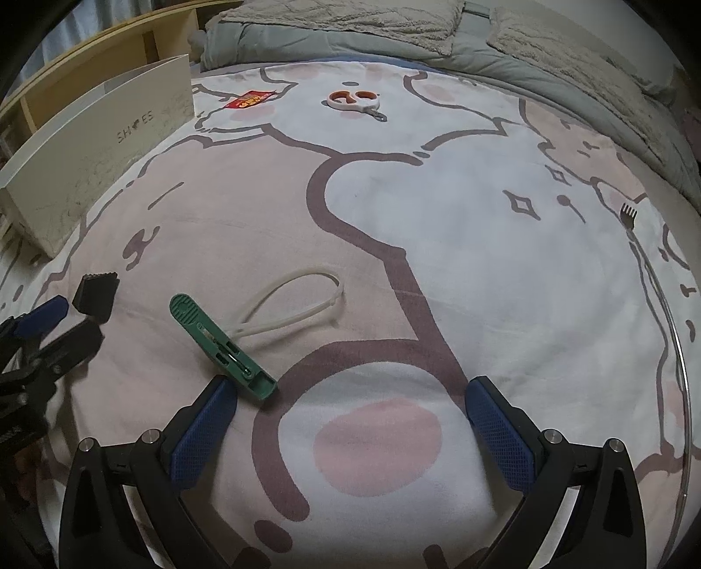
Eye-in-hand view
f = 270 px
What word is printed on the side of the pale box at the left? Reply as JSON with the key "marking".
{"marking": "SHOES"}

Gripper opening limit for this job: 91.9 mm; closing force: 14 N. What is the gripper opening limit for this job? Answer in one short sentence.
The gripper opening limit is 91.9 mm.

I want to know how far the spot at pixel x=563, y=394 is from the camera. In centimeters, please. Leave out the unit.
8.9

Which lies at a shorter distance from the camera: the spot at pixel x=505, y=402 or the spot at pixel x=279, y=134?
spot at pixel x=505, y=402

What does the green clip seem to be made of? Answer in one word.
Plastic

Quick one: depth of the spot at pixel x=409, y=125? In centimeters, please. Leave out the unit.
21.2

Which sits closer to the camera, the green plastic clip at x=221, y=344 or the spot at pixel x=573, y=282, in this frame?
green plastic clip at x=221, y=344

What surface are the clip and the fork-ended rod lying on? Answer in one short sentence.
They are lying on a bed covered with a cartoon-print sheet.

